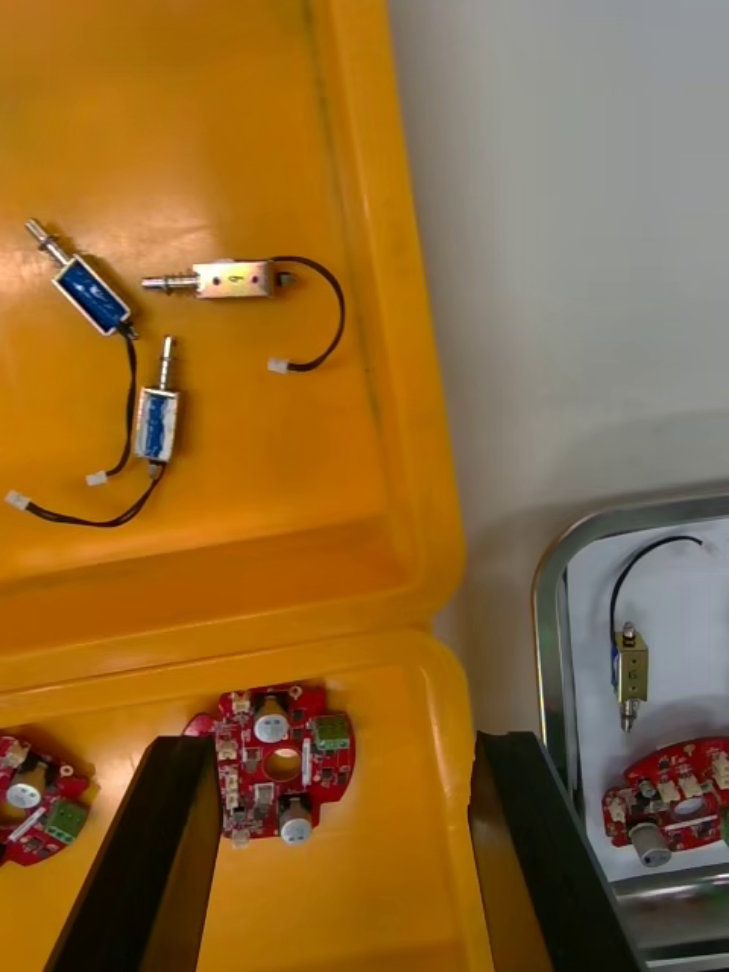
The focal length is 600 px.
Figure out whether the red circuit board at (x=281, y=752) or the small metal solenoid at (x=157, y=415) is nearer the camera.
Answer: The small metal solenoid
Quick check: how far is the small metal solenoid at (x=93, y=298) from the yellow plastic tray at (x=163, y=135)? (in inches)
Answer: 2.7 in
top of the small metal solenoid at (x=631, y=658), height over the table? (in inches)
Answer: 0.6 in
